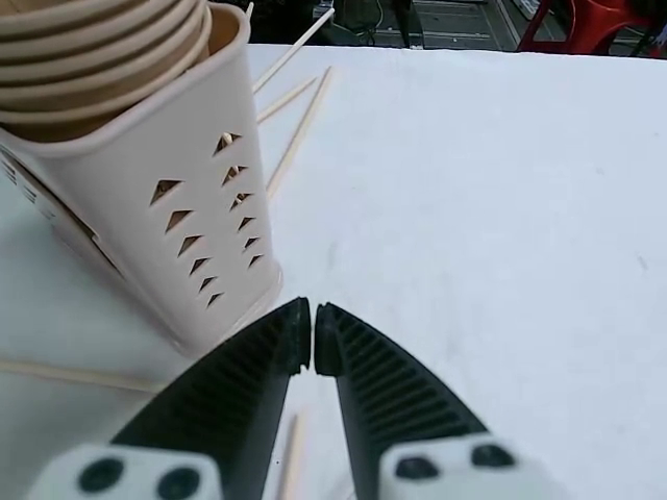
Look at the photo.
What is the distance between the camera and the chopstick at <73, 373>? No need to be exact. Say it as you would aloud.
two hundred forty-three millimetres
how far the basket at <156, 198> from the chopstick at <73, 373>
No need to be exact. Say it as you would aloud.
one hundred forty-four millimetres
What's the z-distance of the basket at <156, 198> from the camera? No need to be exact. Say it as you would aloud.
one hundred fifty millimetres
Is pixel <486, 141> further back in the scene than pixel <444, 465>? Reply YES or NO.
YES
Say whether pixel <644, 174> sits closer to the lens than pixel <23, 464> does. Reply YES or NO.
NO
